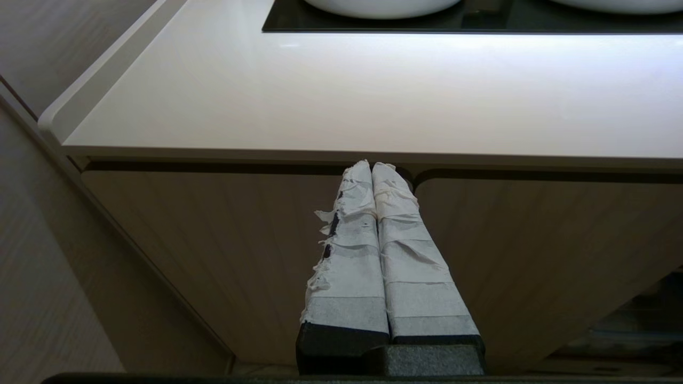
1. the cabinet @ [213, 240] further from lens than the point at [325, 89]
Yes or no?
Yes
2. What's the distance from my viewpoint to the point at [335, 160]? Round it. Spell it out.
Forty centimetres
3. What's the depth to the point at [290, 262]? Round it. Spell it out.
Fifty-seven centimetres
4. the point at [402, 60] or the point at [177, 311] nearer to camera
The point at [402, 60]
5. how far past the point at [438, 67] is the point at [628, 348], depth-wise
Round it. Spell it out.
Forty-three centimetres
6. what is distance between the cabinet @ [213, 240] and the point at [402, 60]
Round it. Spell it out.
Thirty-nine centimetres
